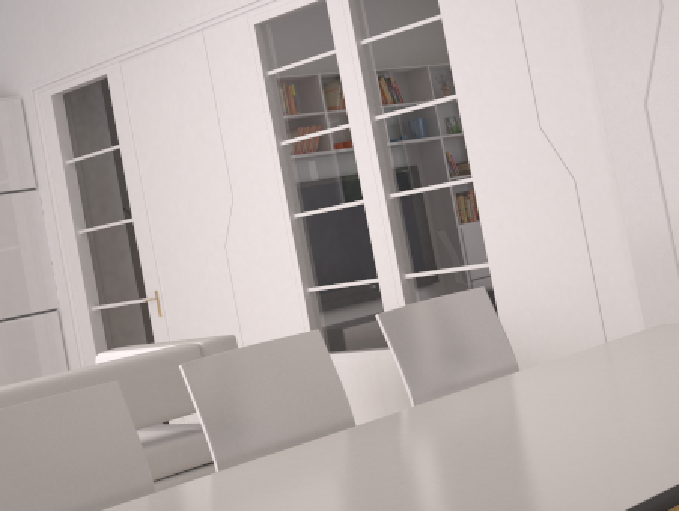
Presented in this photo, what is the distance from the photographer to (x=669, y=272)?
5385 millimetres

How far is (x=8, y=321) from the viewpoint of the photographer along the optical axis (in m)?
8.94

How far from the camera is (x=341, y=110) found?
22.8 ft

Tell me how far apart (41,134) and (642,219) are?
16.0 ft

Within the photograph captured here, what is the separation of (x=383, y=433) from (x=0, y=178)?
649 cm

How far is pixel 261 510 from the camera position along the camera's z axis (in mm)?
2431

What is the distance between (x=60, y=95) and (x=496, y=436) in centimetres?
675

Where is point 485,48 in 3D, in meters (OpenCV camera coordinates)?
(0.68, -0.95, 6.11)

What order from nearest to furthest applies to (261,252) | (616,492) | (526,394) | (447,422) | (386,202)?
1. (616,492)
2. (447,422)
3. (526,394)
4. (386,202)
5. (261,252)

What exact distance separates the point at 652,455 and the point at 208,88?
18.7 ft

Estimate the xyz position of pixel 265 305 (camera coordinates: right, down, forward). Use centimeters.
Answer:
(-41, 28, 756)

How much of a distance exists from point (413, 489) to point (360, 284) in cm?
467

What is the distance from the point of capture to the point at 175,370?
17.0ft

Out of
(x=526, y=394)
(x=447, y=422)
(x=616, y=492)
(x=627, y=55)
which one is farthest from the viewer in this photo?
(x=627, y=55)

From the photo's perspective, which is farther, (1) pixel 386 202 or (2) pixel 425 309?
(1) pixel 386 202

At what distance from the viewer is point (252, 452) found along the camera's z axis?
345 cm

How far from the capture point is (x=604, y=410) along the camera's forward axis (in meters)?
2.77

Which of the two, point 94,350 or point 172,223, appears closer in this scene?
point 172,223

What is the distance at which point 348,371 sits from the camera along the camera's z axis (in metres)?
7.13

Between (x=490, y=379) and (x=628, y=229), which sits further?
(x=628, y=229)

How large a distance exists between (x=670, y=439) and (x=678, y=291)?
3116 mm

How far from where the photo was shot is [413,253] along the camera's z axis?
6.72m

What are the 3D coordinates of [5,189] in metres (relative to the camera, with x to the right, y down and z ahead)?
(-2.25, -0.45, 9.01)
